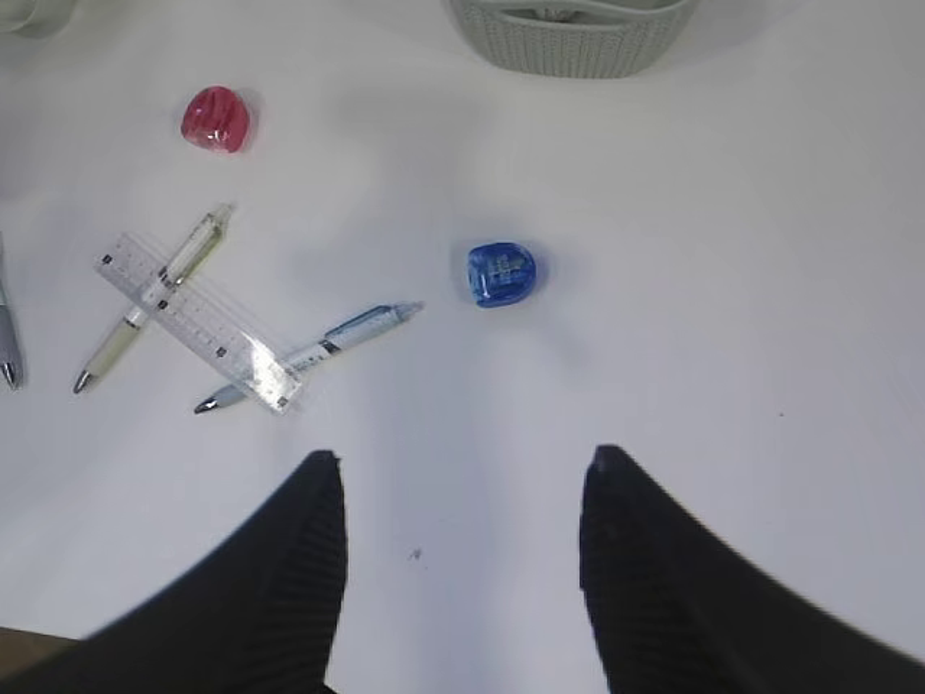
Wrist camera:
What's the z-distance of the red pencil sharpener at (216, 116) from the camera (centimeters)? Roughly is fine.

That's 46 centimeters.

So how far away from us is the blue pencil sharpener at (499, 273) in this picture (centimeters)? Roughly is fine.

I'd say 42 centimeters.

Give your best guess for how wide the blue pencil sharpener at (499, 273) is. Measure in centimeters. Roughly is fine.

I'd say 4 centimeters.

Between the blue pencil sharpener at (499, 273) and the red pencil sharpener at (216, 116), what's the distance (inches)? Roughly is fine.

It comes to 8 inches.

